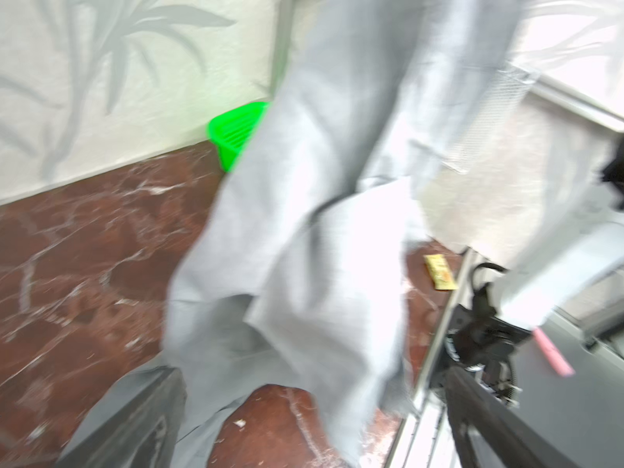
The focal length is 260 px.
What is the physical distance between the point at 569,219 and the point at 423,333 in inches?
11.58

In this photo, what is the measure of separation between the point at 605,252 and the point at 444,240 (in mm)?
447

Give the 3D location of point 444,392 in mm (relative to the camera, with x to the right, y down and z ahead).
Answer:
(221, 248, 435)

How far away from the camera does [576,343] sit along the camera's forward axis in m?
0.585

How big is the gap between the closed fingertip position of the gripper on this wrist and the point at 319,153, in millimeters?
122

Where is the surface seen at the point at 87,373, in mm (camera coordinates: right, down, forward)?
(-287, 167, 340)

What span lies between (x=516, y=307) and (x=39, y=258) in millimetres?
706

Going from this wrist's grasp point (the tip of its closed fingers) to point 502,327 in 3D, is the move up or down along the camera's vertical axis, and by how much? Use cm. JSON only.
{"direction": "down", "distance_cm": 7.5}

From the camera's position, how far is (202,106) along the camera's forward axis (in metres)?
0.700

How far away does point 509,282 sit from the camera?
0.362 m

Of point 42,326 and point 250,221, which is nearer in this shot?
point 250,221

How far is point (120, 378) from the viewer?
339 mm

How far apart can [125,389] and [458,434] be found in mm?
387

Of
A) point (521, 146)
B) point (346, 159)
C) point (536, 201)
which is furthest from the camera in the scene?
point (536, 201)

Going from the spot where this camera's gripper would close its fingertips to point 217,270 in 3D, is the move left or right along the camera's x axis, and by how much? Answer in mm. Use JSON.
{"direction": "left", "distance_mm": 69}

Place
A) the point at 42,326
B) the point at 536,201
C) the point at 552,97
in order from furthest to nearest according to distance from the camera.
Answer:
the point at 536,201
the point at 552,97
the point at 42,326

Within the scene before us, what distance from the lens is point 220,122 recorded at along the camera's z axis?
615 mm

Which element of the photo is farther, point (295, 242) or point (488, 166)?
point (488, 166)

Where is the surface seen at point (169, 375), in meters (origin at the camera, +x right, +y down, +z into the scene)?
(-0.047, 0.044, 0.088)

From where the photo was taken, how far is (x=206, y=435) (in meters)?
0.329

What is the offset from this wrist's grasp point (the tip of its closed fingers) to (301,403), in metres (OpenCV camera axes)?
(-0.015, 0.177, 0.284)

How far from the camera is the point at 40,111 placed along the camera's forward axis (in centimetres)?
45.9

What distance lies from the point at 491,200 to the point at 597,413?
1.406 feet

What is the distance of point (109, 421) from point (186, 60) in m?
0.718

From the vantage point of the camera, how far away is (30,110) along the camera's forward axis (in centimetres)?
44.8

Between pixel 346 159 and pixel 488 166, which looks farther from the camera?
pixel 488 166

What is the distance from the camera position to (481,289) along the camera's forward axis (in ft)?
1.370
